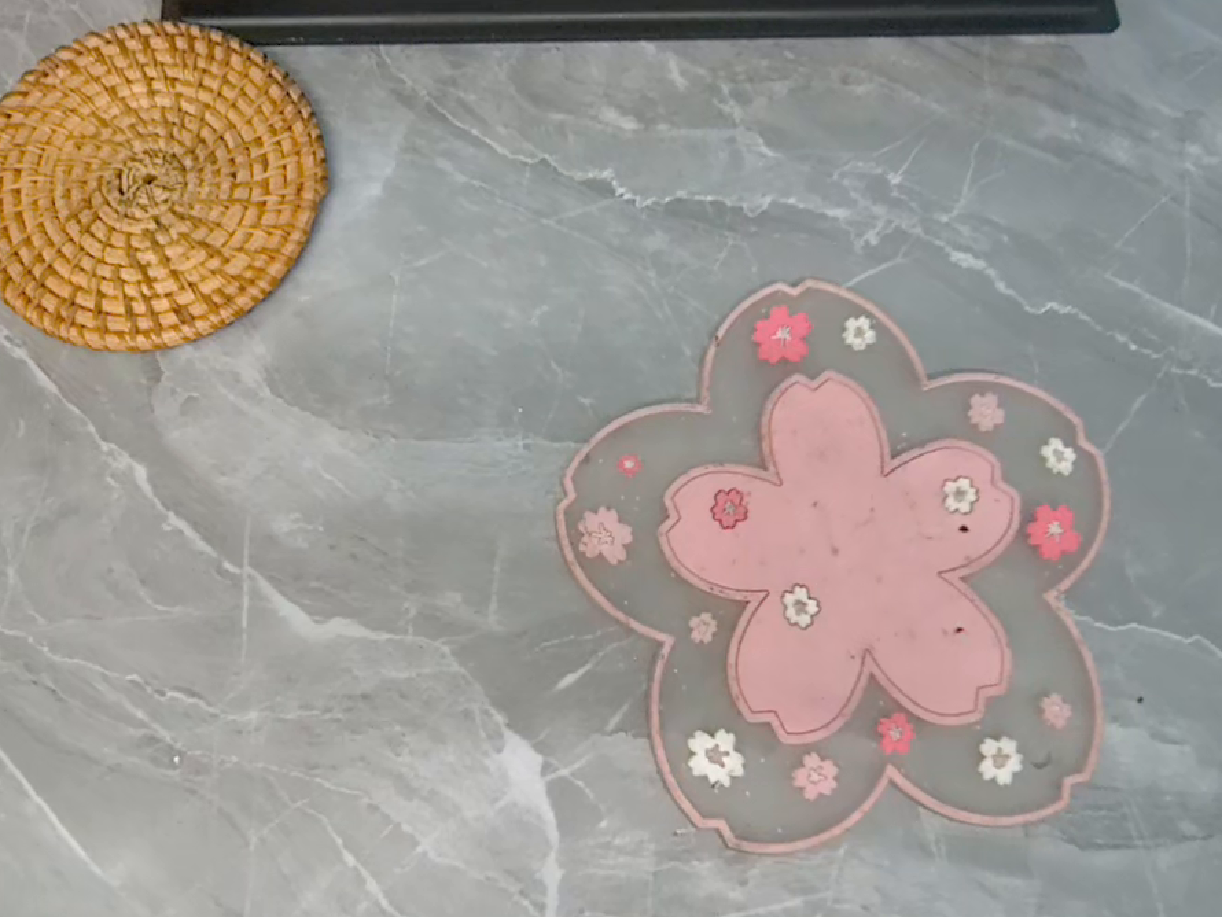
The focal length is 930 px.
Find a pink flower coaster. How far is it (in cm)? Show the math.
Pixel: (834, 564)
Opposite edges: (807, 282), (867, 809)
Span in the image = √((867 - 807)² + (809 - 282)²) = 530 px
Physical span ≈ 14.5 cm
Depth = focal length × physical span / span in the image = 930 × 14.5 / 530 = 25.4 cm
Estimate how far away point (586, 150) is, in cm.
29.3
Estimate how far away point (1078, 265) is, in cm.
28.5
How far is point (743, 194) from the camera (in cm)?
29.0
